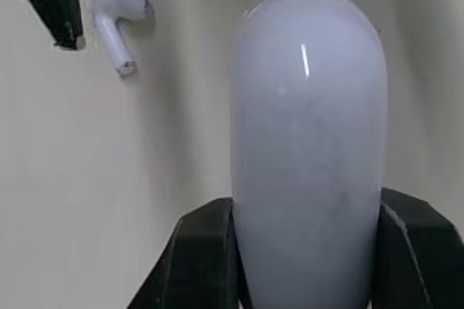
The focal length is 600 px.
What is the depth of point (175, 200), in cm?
17.5
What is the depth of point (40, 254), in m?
0.169
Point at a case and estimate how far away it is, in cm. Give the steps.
Location: (308, 136)
Edges: (232, 166), (383, 166)
Size in pixels = 383 - 232 = 151 px
Physical size ≈ 2.0 cm
Distance = focal length × physical size / size in pixels = 600 × 2.0 / 151 = 7.9 cm
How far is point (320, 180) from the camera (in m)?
0.076
